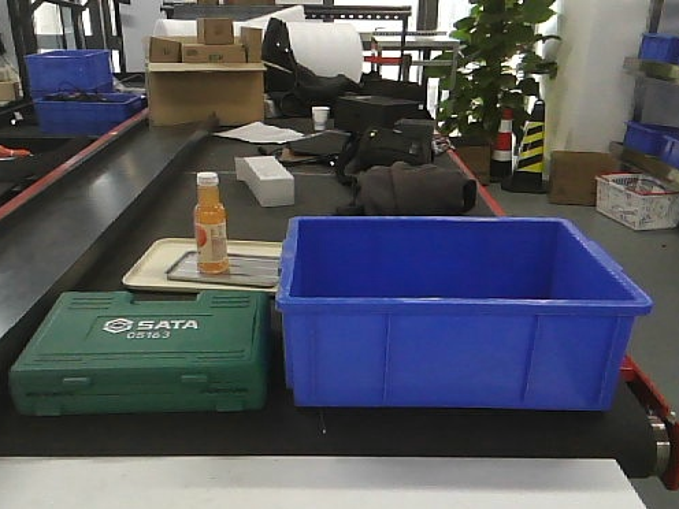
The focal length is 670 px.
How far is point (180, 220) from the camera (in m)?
1.687
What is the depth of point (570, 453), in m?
0.919
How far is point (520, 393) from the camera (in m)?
0.925
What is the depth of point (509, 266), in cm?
117.3
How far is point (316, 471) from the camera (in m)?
0.897
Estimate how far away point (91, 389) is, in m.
0.916
